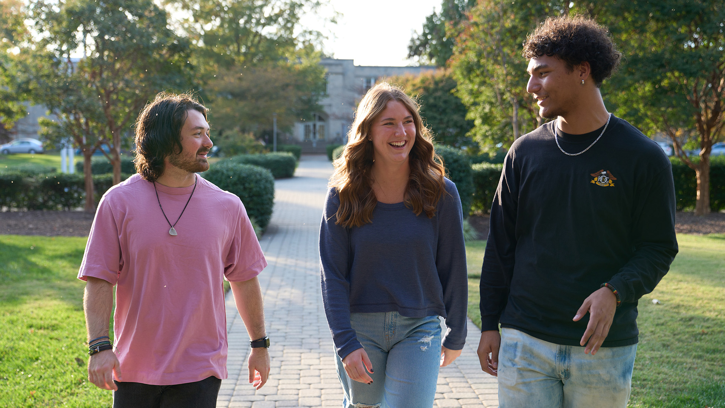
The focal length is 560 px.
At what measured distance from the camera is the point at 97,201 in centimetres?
1588

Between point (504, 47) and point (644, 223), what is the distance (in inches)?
478

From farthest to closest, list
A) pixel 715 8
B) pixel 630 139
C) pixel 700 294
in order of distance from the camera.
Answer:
pixel 715 8
pixel 700 294
pixel 630 139

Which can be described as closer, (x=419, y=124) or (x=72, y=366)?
(x=419, y=124)

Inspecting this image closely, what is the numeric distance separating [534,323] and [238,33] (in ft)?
127

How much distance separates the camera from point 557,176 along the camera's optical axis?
2283mm

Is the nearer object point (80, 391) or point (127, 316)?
point (127, 316)

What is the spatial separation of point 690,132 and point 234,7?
29.3 meters

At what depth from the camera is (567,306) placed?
2.21m

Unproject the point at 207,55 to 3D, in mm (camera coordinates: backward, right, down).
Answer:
(-36906, -10224, -9777)

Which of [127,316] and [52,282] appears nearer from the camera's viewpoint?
[127,316]

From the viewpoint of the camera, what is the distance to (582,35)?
2.22 meters

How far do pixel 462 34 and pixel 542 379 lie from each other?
13.2 m

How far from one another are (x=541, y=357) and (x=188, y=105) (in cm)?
183

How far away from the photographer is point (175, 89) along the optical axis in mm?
12992

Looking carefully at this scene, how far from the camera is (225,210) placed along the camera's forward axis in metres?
2.47

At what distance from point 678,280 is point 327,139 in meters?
50.6

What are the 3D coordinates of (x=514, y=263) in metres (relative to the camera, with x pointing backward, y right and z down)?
(-2.49, 0.67, 0.26)

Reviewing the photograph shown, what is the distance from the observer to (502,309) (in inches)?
99.4

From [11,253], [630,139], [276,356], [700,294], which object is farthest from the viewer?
[11,253]

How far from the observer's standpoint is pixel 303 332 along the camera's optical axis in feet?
20.2

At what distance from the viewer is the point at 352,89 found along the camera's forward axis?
51844 mm

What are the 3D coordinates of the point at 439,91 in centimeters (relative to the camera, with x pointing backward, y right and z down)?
(-2872, 393, -575)
